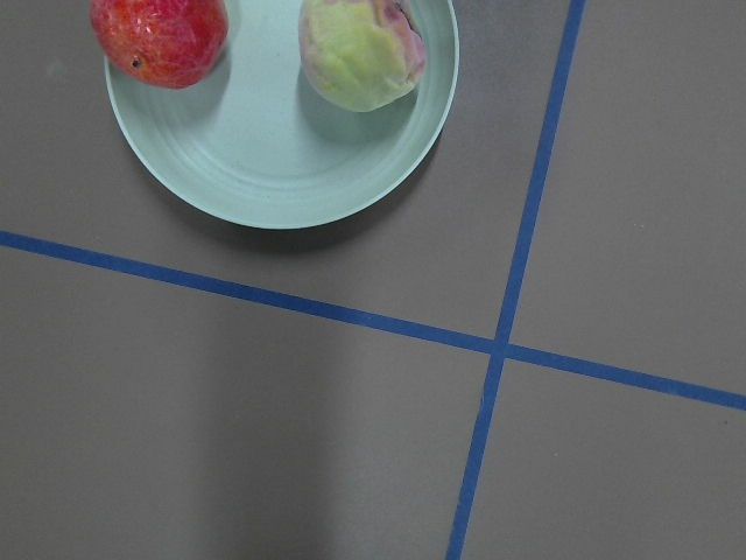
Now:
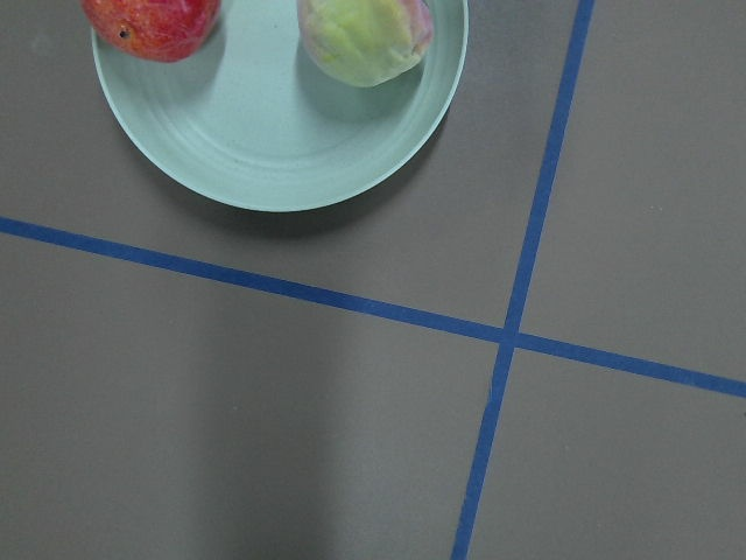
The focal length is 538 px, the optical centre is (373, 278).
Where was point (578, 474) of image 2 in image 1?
[567, 480]
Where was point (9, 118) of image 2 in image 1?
[24, 140]
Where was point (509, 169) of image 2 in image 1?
[499, 189]
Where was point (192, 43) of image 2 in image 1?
[200, 71]
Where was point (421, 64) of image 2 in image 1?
[415, 91]
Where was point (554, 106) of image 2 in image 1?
[541, 129]
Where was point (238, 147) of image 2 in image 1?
[242, 168]
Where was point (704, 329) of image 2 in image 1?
[686, 340]
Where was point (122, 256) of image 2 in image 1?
[131, 271]
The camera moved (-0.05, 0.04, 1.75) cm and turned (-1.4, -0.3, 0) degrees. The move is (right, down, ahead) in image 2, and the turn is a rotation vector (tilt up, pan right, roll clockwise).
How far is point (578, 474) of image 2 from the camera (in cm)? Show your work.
In image 1: (567, 480)
Lens distortion: small
Without the rotation = (567, 480) rotated by (1.4, 0.3, 0) degrees = (568, 466)
Shift in x = 568 − 578 = -10 px
Pixels from centre = 568 − 373 = 195 px
Depth = (focal length × move right − pixels from centre × move ahead) / shift = (538 × (-0.05) − 195 × 1.75) / (-10) = (-26.9 − 341.25) / (-10) = -368.15 / (-10) = 36.8 cm
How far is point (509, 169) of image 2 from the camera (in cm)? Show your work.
In image 1: (499, 189)
Lens distortion: small
Without the rotation = (499, 189) rotated by (1.4, 0.3, 0) degrees = (503, 175)
Shift in x = 503 − 509 = -6 px, too small to triangulate
Depth by eye ≈ 35.5 cm
